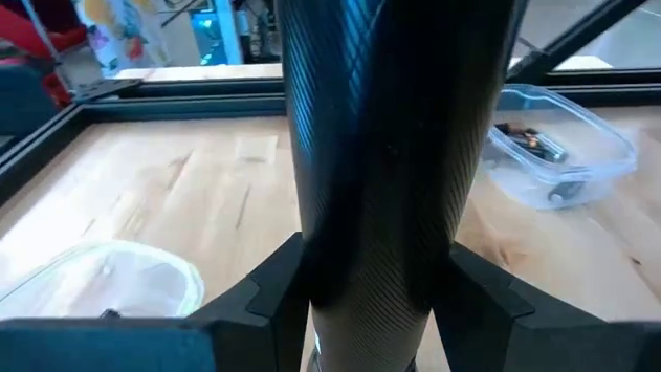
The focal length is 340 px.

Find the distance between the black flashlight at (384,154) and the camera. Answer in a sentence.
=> It's roughly 2.2in from the lens.
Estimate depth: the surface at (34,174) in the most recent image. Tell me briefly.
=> Around 13.4in.
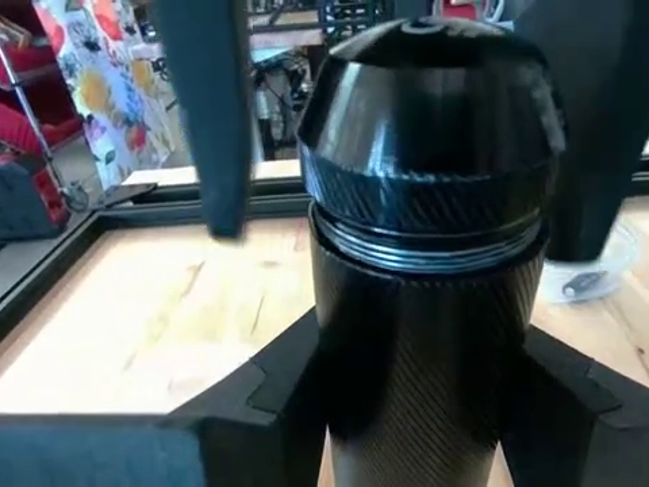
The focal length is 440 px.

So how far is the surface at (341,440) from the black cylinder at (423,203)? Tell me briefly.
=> Around 2.2in.
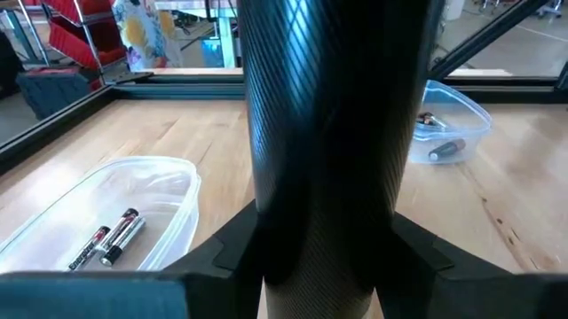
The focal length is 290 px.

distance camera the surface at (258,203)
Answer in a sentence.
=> It's about 3.0in away.
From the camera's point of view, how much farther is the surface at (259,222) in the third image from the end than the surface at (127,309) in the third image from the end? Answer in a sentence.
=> The surface at (259,222) in the third image from the end sits 2.5in further back.
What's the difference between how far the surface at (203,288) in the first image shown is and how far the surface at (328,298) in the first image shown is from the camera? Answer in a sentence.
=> It's 5.7in deeper.
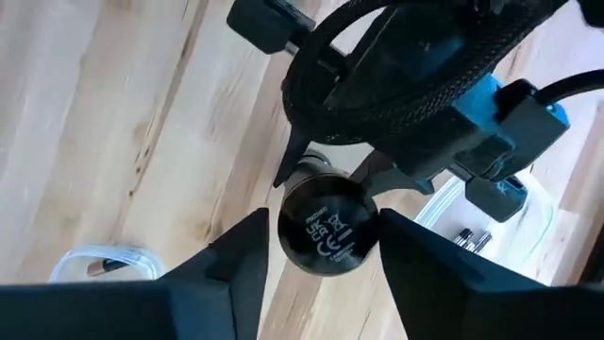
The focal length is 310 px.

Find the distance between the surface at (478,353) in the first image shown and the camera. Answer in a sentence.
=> That's 2.8in.
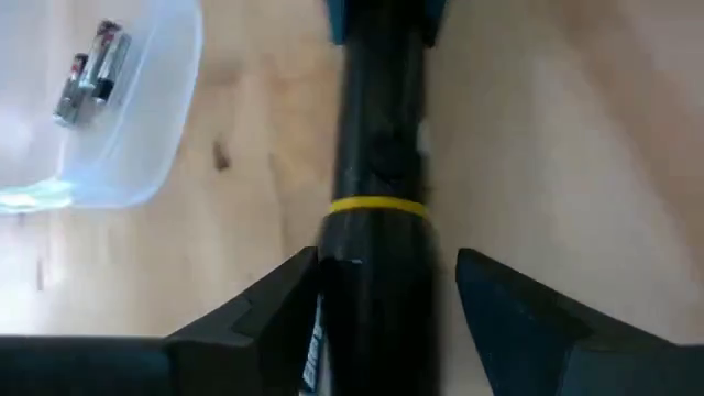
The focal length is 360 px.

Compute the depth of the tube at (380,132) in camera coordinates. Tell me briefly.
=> About 4.4in.
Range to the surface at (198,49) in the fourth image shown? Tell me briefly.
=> Somewhere near 12.5in.
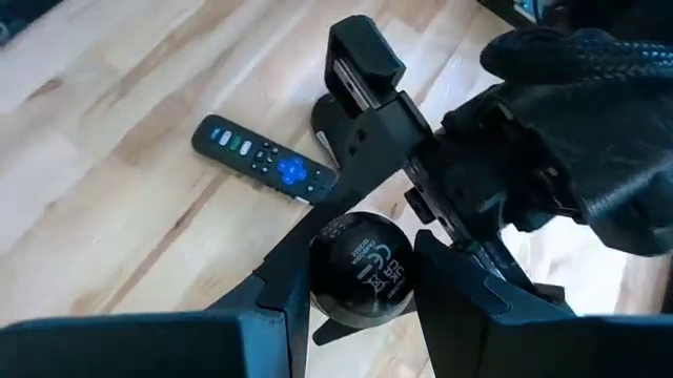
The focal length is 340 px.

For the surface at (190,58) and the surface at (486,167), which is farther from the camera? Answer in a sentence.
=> It would be the surface at (190,58).
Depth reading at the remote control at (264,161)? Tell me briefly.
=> 12.0in or so.
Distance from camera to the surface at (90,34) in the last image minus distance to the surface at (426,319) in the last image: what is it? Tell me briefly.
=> About 9.4in.
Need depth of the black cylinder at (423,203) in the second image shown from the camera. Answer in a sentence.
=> Its depth is about 2.4in.
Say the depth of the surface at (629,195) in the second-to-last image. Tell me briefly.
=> Looks like 5.6in.
